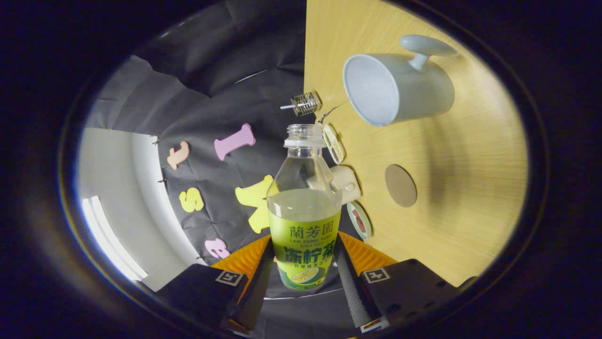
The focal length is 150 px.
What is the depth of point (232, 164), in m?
0.84
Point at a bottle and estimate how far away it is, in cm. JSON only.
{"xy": [304, 196], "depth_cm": 9.6}
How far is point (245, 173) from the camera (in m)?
0.84
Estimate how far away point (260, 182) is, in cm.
84.1
